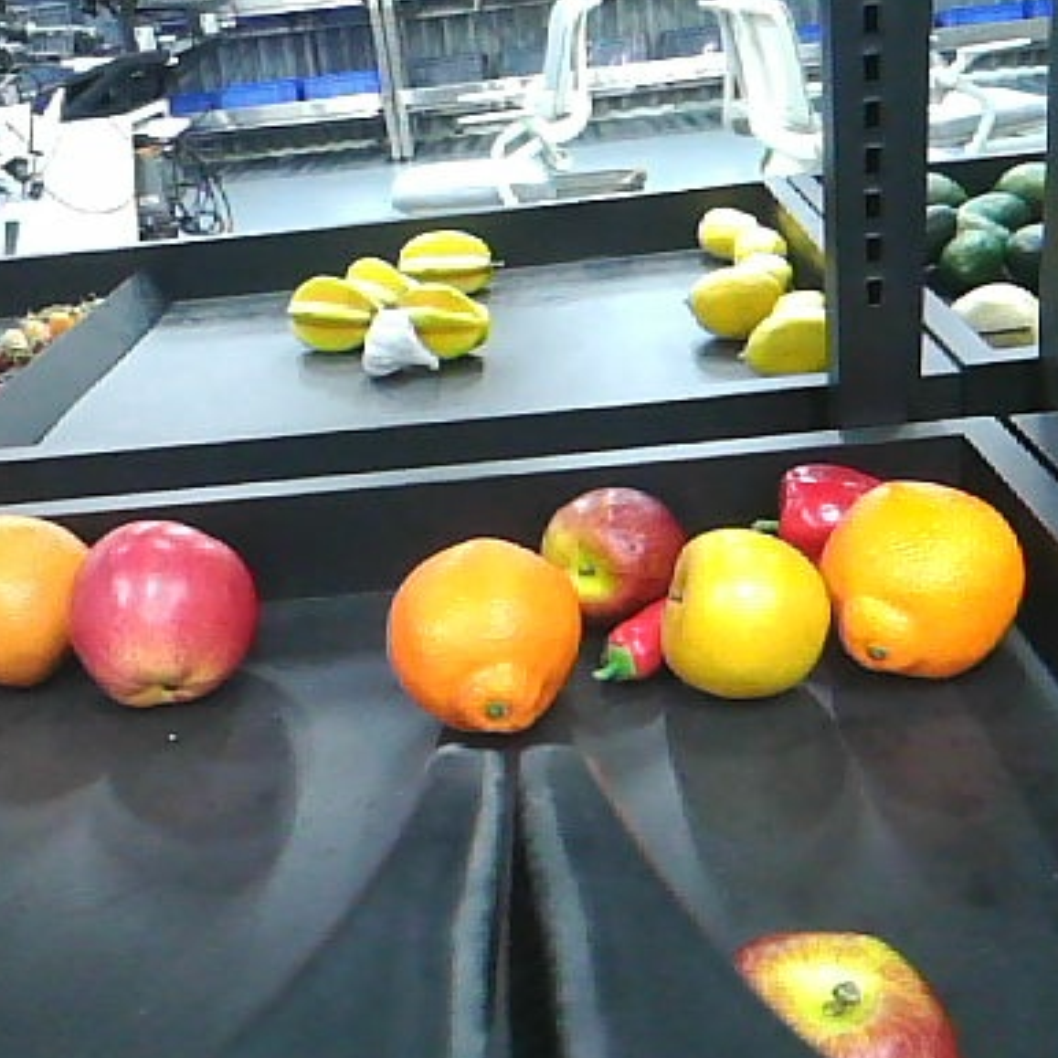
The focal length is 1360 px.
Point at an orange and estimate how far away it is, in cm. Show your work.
Location: (481, 631)
Edges: (399, 592), (568, 677)
Size in pixels = √((568 - 399)² + (677 - 592)²) = 189 px
Real size ≈ 9.2 cm
Depth = focal length × real size / size in pixels = 1360 × 9.2 / 189 = 66.2 cm
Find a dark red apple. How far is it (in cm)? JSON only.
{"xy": [856, 1020], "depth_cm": 37.3}
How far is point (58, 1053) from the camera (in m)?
0.51
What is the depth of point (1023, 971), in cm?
48.7
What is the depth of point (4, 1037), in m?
0.52
